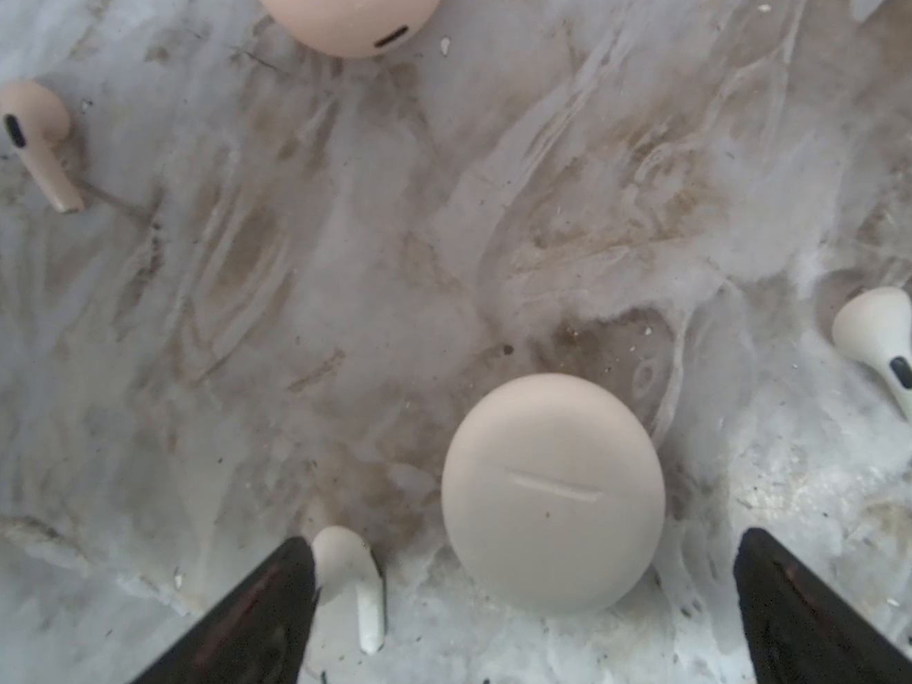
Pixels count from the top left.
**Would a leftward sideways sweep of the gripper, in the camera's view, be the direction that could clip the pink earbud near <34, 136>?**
yes

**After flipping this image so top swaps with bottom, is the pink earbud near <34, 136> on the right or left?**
left

